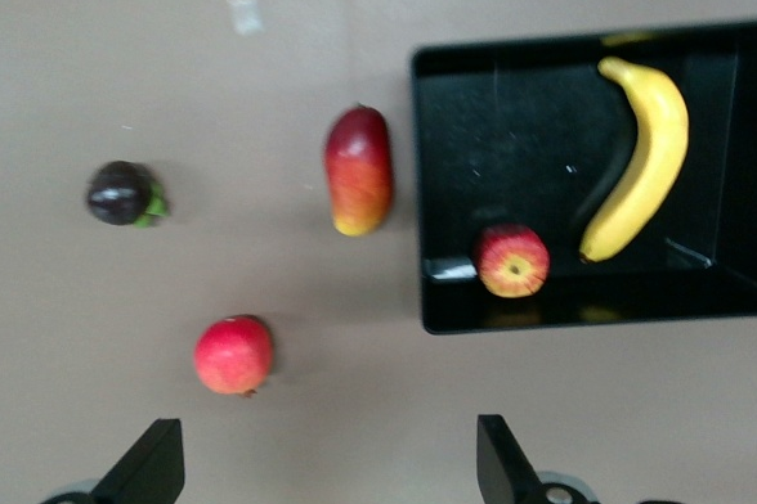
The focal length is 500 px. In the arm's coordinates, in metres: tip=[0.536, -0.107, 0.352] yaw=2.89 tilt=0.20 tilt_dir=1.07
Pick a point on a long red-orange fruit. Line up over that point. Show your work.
Long red-orange fruit: pixel (355, 151)
Spot straight below the gripper: (369, 213)
Gap right in the image ≈ -0.011 m
Gap up in the image ≈ 0.058 m
Image right, in the arm's axes = (cos(yaw), sin(yaw)) = (cos(2.89), sin(2.89)) = (-0.969, 0.249)
Image up, in the arm's axes = (-sin(yaw), cos(yaw)) = (-0.249, -0.969)
Move = gap right × image right + gap up × image up = -0.011 × (-0.969, 0.249) + 0.058 × (-0.249, -0.969) = (-0.004, -0.059) m
Goal = tip + move = (0.536, -0.107) + (-0.004, -0.059) = (0.532, -0.166) m
Length of the move = √((-0.004)² + (-0.059)²) = 0.059 m
Lined up to begin with (within 0.02 m)? 0.059 ≥ 0.02, so no
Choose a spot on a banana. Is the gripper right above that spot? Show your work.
Banana: pixel (639, 194)
Spot straight below the gripper: (369, 213)
Gap right in the image ≈ 0.251 m
Gap up in the image ≈ 0.012 m
Image right, in the arm's axes = (cos(yaw), sin(yaw)) = (cos(2.89), sin(2.89)) = (-0.969, 0.249)
Image up, in the arm's axes = (-sin(yaw), cos(yaw)) = (-0.249, -0.969)
Move = gap right × image right + gap up × image up = 0.251 × (-0.969, 0.249) + 0.012 × (-0.249, -0.969) = (-0.246, 0.051) m
Goal = tip + move = (0.536, -0.107) + (-0.246, 0.051) = (0.290, -0.056) m
Length of the move = √((-0.246)² + 0.051²) = 0.251 m
Lined up (within 0.02 m)? 0.251 ≥ 0.02, so no
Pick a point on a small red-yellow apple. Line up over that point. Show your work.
Small red-yellow apple: pixel (510, 253)
Spot straight below the gripper: (369, 213)
Gap right in the image ≈ 0.128 m
Gap up in the image ≈ -0.036 m
Image right, in the arm's axes = (cos(yaw), sin(yaw)) = (cos(2.89), sin(2.89)) = (-0.969, 0.249)
Image up, in the arm's axes = (-sin(yaw), cos(yaw)) = (-0.249, -0.969)
Move = gap right × image right + gap up × image up = 0.128 × (-0.969, 0.249) + (-0.036) × (-0.249, -0.969) = (-0.115, 0.067) m
Goal = tip + move = (0.536, -0.107) + (-0.115, 0.067) = (0.421, -0.040) m
Length of the move = √((-0.115)² + 0.067²) = 0.133 m
Lined up to begin with (within 0.02 m)? 0.133 ≥ 0.02, so no
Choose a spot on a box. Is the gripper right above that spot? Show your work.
Box: pixel (524, 136)
Spot straight below the gripper: (369, 213)
Gap right in the image ≈ 0.151 m
Gap up in the image ≈ 0.063 m
Image right, in the arm's axes = (cos(yaw), sin(yaw)) = (cos(2.89), sin(2.89)) = (-0.969, 0.249)
Image up, in the arm's axes = (-sin(yaw), cos(yaw)) = (-0.249, -0.969)
Move = gap right × image right + gap up × image up = 0.151 × (-0.969, 0.249) + 0.063 × (-0.249, -0.969) = (-0.162, -0.023) m
Goal = tip + move = (0.536, -0.107) + (-0.162, -0.023) = (0.374, -0.130) m
Length of the move = √((-0.162)² + (-0.023)²) = 0.164 m
Lined up (within 0.02 m)? 0.164 ≥ 0.02, so no
